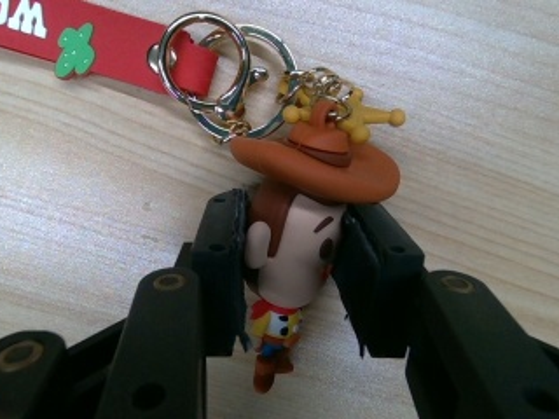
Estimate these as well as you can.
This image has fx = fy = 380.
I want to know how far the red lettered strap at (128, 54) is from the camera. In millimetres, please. It's about 94 mm away.
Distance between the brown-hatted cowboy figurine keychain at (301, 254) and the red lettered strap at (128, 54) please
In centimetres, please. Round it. I get 7 cm.
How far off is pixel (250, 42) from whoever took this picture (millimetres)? 102 mm, roughly.
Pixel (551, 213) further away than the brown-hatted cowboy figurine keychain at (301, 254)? yes
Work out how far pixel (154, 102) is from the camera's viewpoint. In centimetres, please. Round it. Somewhere near 10 cm.
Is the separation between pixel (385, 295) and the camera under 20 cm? yes
